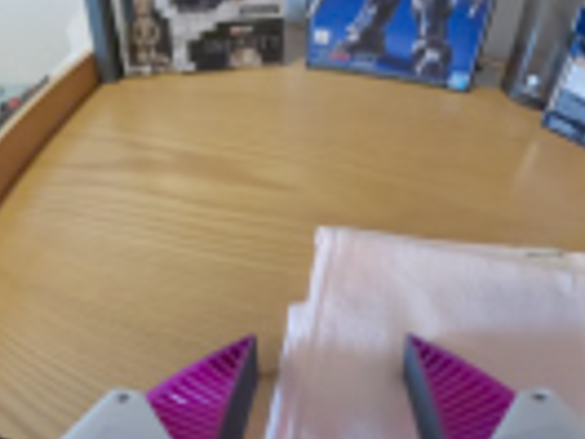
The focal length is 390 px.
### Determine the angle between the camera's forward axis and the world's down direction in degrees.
41°

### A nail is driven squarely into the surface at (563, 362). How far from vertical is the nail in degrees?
1°

